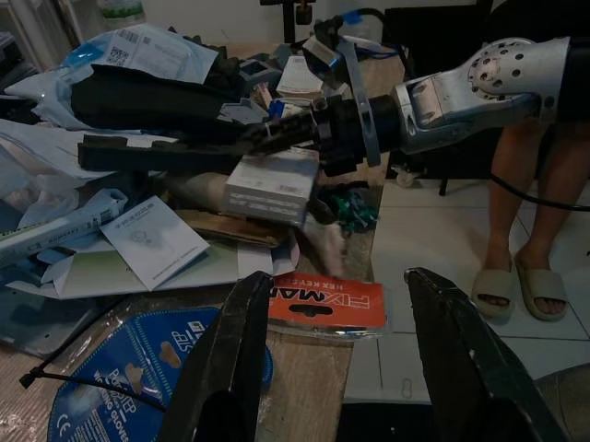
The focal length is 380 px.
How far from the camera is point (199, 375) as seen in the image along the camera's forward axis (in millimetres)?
68

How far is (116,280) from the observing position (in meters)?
0.272

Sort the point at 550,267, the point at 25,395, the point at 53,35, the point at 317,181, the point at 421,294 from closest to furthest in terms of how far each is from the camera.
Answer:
1. the point at 421,294
2. the point at 25,395
3. the point at 317,181
4. the point at 53,35
5. the point at 550,267

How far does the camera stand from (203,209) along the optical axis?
1.152 feet

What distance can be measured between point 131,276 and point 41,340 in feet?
0.237

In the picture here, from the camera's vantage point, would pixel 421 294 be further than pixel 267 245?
No

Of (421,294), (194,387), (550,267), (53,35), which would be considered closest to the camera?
(194,387)

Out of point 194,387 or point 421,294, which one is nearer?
point 194,387

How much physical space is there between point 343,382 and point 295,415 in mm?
36

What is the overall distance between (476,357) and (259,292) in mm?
50

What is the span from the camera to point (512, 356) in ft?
0.237

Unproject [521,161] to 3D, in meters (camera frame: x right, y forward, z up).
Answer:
(0.617, 1.041, 0.158)

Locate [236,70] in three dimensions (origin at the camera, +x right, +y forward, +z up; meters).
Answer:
(-0.088, 0.522, 0.207)

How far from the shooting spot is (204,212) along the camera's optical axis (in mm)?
339

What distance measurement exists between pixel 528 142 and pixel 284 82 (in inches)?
31.06

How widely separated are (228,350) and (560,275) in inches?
51.93

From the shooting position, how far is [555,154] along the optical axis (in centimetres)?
103.3

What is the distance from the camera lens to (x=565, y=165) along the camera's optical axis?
1.019m

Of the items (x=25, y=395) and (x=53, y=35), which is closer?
(x=25, y=395)

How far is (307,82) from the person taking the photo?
1.788 feet

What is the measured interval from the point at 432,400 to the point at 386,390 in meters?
0.959

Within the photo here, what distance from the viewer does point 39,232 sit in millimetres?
279

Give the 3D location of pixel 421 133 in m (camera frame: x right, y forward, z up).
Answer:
(0.102, 0.313, 0.071)
